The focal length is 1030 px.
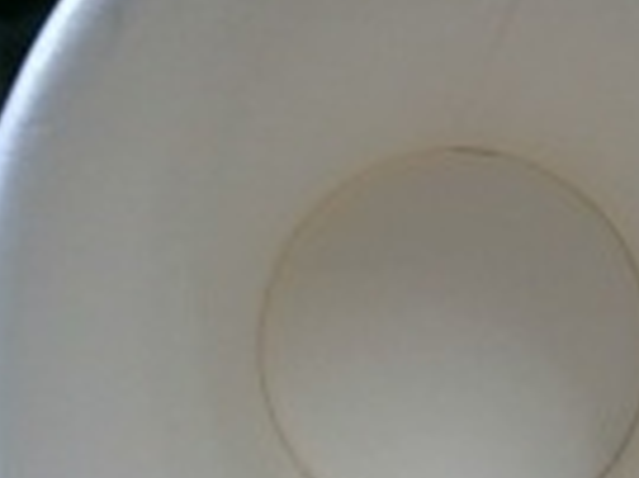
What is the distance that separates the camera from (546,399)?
0.12 metres

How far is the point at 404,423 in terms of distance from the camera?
122 millimetres

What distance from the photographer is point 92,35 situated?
0.221 feet

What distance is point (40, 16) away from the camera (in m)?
0.21
